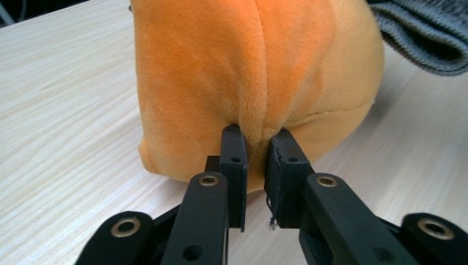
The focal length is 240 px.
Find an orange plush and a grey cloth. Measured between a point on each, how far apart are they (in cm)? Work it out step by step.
Orange plush: at (265, 65), depth ≈ 8.3 cm
Grey cloth: at (423, 24), depth ≈ 11.5 cm
Gap across the image ≈ 8.5 cm
Depth gap = 11.5 - 8.3 = 3.2 cm
Distance = √(gap across the image² + depth gap²) = √(8.5² + 3.2²) = 9.1 cm
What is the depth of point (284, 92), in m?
0.087
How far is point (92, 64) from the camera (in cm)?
24.7
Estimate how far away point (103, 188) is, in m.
0.156
